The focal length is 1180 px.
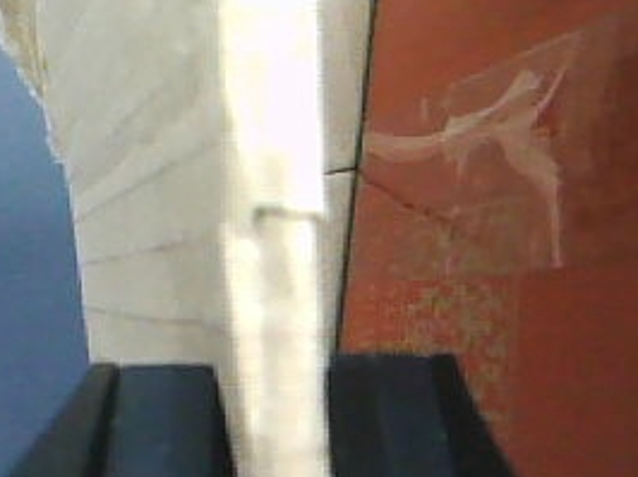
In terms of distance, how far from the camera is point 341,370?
0.103 metres

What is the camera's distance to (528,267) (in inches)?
7.10

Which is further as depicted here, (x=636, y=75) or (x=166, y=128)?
(x=636, y=75)

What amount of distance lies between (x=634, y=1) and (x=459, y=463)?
8.2cm

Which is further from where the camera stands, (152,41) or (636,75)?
(636,75)

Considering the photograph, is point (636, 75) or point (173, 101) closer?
point (173, 101)

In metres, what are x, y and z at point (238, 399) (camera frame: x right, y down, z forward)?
(-0.006, 0.012, 0.095)

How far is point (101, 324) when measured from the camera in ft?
0.542

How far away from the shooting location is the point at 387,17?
0.878ft

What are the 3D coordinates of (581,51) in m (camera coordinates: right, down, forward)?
(0.037, -0.027, 0.170)

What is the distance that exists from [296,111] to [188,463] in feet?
0.092

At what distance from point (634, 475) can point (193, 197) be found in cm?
8.2

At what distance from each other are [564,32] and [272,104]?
0.325 feet

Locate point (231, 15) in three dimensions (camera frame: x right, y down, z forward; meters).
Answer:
(-0.006, -0.016, 0.086)

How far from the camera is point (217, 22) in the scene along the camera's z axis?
8.7cm

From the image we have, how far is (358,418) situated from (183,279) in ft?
0.071

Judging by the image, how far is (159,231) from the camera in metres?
0.117

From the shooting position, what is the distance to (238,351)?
0.302 ft

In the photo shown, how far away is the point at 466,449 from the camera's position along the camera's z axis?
0.319 feet

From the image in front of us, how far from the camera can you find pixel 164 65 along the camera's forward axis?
0.103 m
